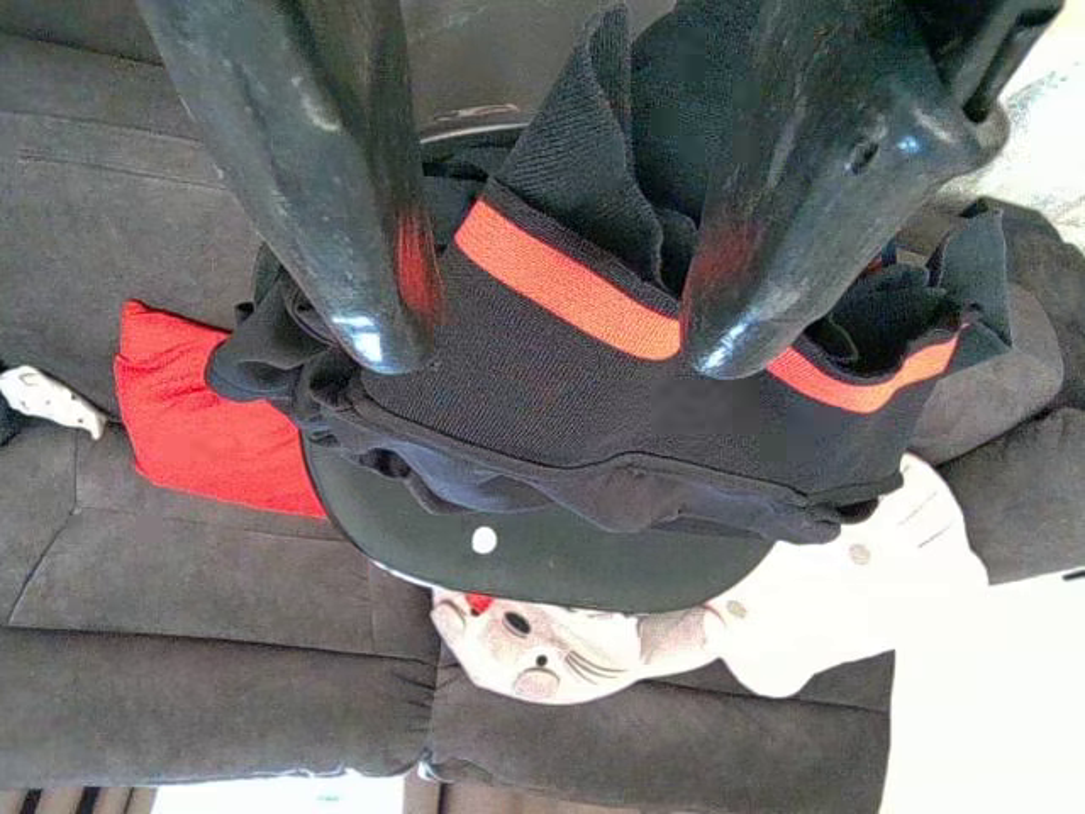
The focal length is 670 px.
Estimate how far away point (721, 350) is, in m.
0.095
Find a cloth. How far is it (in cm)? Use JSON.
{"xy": [816, 609], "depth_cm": 93.3}
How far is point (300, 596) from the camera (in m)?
1.028
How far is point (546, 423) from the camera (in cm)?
20.5
